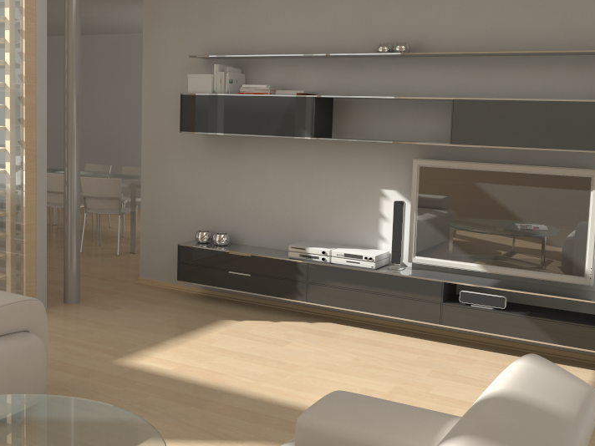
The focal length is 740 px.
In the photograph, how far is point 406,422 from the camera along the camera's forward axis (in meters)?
2.30

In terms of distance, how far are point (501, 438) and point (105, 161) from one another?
10805 millimetres

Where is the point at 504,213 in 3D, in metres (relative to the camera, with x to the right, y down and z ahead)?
(1.36, -0.06, 4.88)

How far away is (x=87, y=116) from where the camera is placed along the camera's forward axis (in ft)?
38.7

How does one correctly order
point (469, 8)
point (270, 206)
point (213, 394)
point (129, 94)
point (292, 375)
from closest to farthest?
1. point (213, 394)
2. point (292, 375)
3. point (469, 8)
4. point (270, 206)
5. point (129, 94)

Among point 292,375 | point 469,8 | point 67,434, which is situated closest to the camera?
point 67,434

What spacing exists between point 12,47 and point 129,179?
3338 millimetres

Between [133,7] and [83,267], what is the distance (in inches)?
126

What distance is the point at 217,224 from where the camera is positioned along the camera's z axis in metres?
6.12

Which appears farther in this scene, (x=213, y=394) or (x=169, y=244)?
(x=169, y=244)

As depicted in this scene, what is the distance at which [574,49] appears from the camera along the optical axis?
4.64 meters

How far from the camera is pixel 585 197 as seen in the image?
15.2ft

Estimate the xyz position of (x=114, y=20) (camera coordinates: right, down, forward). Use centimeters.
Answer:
(-241, -267, 967)

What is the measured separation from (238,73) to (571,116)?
2.56m

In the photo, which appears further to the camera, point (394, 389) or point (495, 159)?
point (495, 159)

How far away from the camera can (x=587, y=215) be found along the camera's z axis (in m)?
4.63

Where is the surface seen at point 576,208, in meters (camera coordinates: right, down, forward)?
(1.75, -0.09, 4.66)

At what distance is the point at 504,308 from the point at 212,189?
2548mm

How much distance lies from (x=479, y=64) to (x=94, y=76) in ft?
26.7

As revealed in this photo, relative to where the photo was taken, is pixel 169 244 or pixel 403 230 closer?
pixel 403 230

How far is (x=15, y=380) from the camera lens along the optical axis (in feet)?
11.3

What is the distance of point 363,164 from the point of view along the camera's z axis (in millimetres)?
5431

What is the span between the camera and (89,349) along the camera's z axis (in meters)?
4.71
